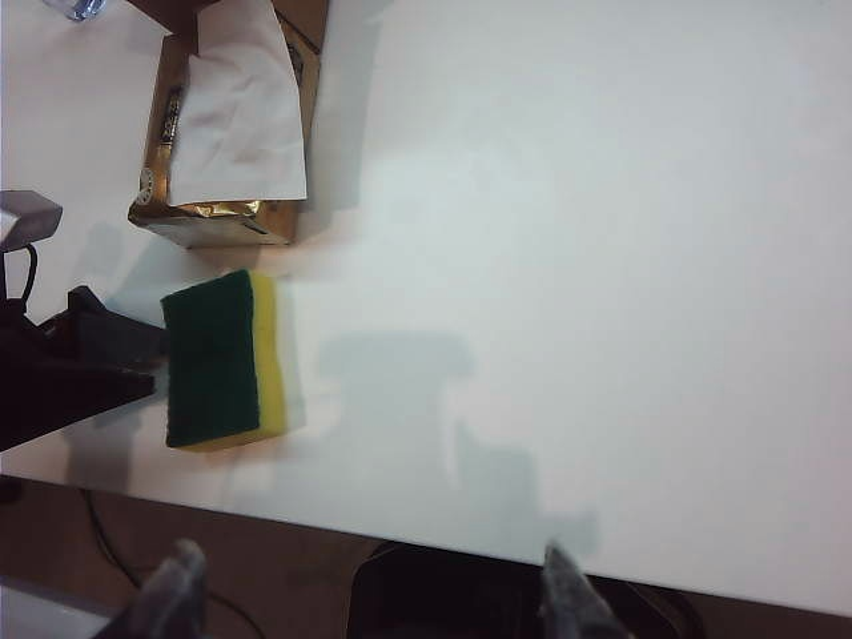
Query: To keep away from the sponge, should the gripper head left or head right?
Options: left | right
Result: right
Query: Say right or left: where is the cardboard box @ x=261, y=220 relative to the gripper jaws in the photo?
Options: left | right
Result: left
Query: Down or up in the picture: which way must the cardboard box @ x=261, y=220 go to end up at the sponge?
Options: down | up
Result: down
